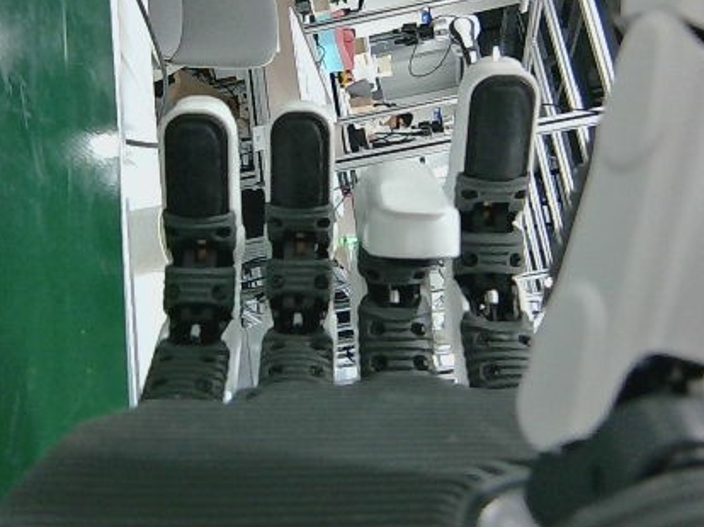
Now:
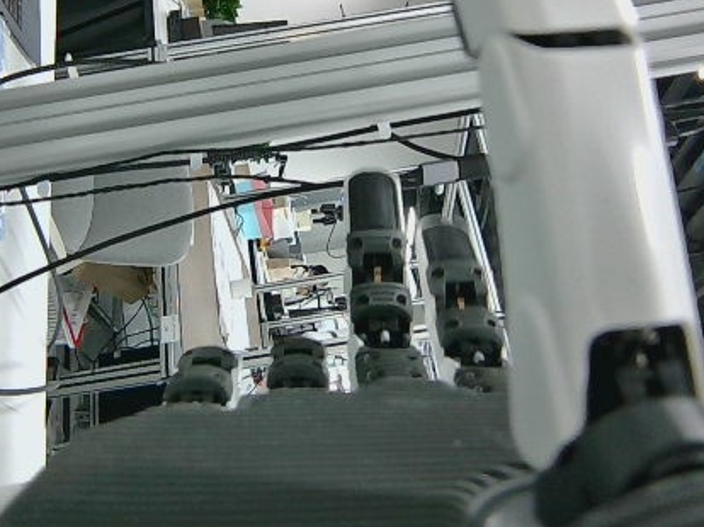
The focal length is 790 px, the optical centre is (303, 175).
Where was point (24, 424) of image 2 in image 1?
[142, 177]
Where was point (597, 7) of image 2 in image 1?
moved
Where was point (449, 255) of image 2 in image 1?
moved
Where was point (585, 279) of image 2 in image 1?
moved
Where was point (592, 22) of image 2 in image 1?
moved
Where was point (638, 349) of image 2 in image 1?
on the gripper
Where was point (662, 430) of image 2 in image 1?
on the gripper
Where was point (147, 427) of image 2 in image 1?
on the gripper
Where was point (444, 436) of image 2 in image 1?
on the gripper
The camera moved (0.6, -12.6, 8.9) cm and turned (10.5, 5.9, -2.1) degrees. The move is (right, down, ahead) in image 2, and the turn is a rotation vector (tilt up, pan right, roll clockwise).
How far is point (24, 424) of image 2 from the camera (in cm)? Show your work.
Match in image 1: (142, 177)
Lens distortion: small
Without the rotation = (142, 177) rotated by (-10.5, -5.9, 2.1) degrees = (49, 318)
Shift in y = 318 - 424 = -106 px
Pixels from centre = 318 - 175 = 143 px
Depth = (focal length × move down - pixels from centre × move ahead) / shift = (790 × (-12.6) - 143 × 8.9) / (-106) = (-9954 - 1272.7) / (-106) = -11226.7 / (-106) = 105.9 cm
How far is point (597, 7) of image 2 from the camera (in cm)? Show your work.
Match in image 1: it moved, so can't triangulate
Depth ≈ 10.8 cm
